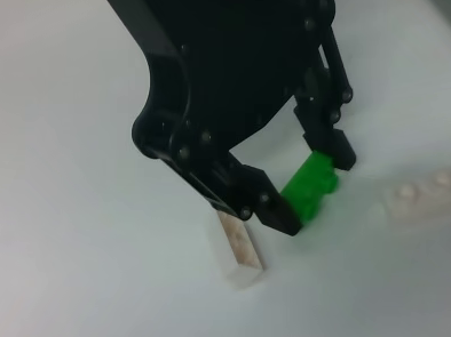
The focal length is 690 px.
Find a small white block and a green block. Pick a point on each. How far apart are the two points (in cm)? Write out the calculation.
Small white block: pixel (436, 195), depth ≈ 28.6 cm
Green block: pixel (315, 181), depth ≈ 29.5 cm
Offset in the image plane ≈ 4.9 cm
Depth offset = 29.5 - 28.6 = 0.9 cm
Straight-line distance = √(offset in the image plane² + depth offset²) = √(4.9² + 0.9²) = 5.0 cm
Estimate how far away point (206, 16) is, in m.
0.190
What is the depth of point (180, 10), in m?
0.184
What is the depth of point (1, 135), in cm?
37.0
